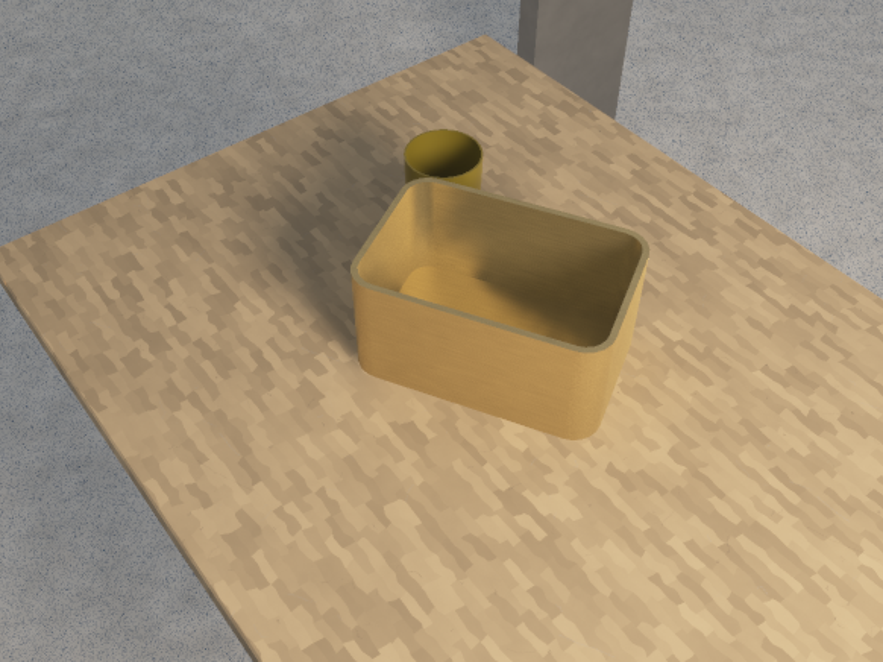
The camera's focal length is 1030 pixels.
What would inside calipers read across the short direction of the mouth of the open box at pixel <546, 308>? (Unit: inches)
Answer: approx. 5.6 in
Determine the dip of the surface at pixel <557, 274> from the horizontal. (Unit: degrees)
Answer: approx. 90 deg
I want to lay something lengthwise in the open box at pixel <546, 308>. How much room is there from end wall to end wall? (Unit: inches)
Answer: approx. 8.7 in
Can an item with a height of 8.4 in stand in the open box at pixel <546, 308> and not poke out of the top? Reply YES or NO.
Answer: NO
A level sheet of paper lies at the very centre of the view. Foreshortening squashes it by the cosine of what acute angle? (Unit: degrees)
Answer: approx. 42 deg
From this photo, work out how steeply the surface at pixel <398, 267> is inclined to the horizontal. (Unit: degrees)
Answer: approx. 90 deg
